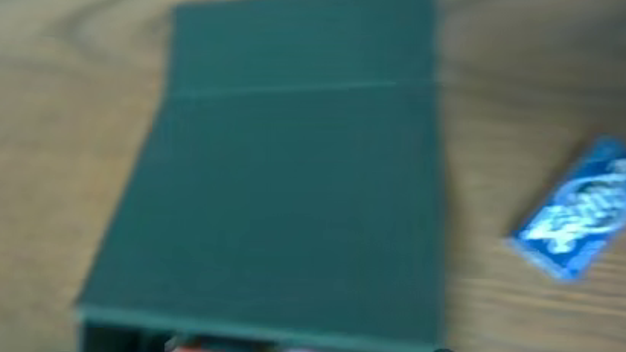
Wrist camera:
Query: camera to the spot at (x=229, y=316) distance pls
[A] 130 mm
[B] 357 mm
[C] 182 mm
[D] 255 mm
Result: [D]
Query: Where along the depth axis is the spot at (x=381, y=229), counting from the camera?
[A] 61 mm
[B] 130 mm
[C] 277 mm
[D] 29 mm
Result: [C]
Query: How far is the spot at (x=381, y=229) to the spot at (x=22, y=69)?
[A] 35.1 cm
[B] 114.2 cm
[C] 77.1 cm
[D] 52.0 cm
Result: [A]
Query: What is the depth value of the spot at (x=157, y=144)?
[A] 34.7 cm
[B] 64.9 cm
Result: [A]
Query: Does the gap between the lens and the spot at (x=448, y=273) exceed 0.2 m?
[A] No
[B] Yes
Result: [B]
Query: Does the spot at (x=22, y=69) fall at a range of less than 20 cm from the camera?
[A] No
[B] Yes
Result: [A]
